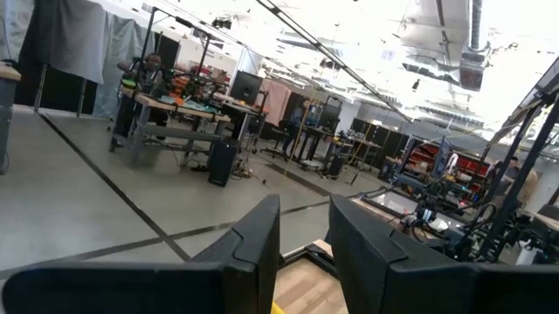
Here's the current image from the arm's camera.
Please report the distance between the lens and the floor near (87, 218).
218 centimeters.

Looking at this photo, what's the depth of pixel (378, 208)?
192 centimeters.

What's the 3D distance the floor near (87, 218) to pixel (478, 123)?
602 centimeters.

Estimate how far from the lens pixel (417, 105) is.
553 centimeters.

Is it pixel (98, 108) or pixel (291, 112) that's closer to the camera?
Pixel (98, 108).

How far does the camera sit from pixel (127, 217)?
238 centimeters.

